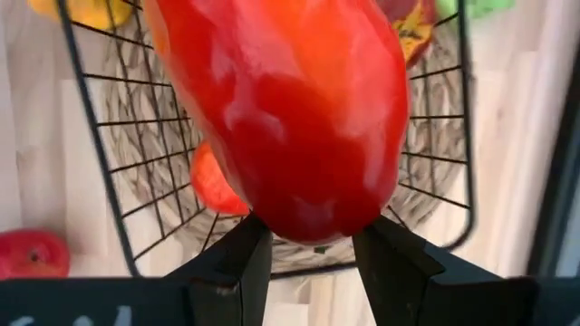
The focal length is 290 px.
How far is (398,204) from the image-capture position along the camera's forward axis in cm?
32.1

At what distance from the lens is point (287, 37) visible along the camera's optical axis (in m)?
0.06

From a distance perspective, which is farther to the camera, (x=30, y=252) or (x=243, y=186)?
(x=30, y=252)

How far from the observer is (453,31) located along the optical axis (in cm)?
29.6

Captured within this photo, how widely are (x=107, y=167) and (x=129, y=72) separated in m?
0.14

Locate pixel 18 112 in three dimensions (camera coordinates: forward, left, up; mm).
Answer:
(303, 281, 54)

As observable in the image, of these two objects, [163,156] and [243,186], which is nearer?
[243,186]

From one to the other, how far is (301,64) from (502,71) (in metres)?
0.34

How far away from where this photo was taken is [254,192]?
0.267 feet

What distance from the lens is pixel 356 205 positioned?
0.08 meters

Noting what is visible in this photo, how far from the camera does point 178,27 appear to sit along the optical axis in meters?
0.07

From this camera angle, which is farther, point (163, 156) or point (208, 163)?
point (163, 156)

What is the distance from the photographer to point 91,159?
31.4 cm

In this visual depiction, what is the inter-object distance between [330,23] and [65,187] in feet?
1.19

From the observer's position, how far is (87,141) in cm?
31.0

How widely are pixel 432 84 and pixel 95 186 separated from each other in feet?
1.25

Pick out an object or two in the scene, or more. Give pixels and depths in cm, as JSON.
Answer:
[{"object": "pepper", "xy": [290, 100], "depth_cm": 6.7}, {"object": "basket", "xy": [108, 172], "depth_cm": 19.6}]

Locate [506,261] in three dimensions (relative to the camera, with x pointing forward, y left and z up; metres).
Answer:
(0.346, -0.260, -0.115)
